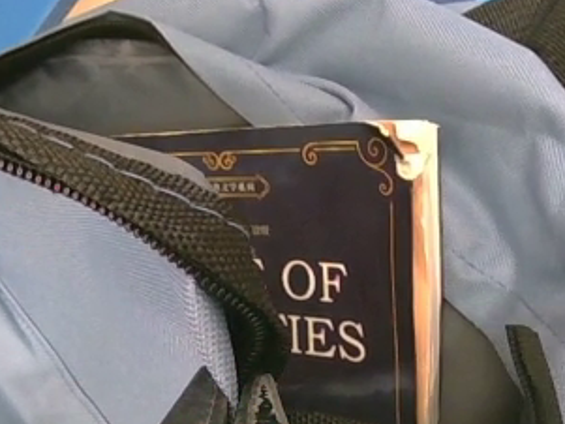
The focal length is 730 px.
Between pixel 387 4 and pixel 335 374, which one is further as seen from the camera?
pixel 387 4

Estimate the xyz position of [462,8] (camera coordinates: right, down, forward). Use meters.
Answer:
(0.064, -0.072, 0.266)

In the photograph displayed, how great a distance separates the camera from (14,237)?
0.611 ft

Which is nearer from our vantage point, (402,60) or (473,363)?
(473,363)

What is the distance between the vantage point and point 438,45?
0.822 ft

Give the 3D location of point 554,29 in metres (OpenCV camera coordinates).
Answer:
(0.092, -0.062, 0.253)

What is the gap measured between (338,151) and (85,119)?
0.101m

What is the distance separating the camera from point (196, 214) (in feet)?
0.421

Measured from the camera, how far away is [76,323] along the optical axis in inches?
7.16

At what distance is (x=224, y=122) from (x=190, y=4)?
49 millimetres

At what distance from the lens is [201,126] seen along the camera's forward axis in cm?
26.7

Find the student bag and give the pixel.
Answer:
(19, 355)

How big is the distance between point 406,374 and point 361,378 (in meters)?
0.014

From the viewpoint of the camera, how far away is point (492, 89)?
243mm

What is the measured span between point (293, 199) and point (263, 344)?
11.3cm

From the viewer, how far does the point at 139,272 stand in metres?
0.156

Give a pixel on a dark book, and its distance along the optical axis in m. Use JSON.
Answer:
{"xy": [321, 261], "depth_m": 0.237}

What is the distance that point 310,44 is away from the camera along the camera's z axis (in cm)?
27.1
